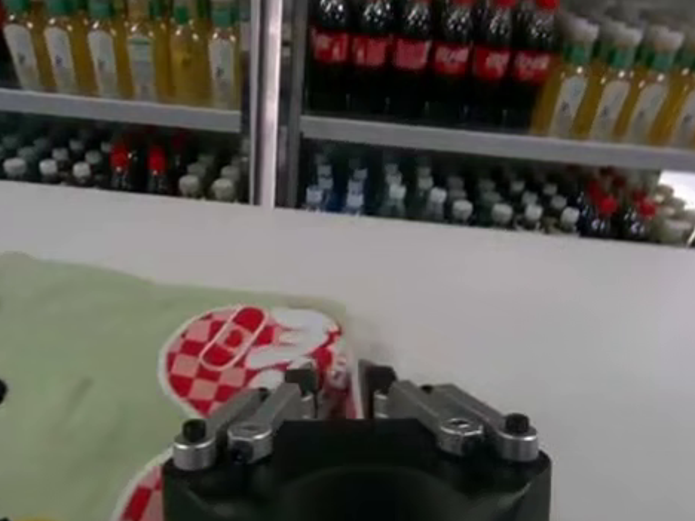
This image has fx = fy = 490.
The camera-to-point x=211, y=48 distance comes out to 85 cm.
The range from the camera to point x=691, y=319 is 35 cm.
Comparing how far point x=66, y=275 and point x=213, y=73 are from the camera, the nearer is point x=66, y=275.
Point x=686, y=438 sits 26 cm from the camera.
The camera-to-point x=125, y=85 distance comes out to 89 cm.
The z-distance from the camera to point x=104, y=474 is 19 cm.
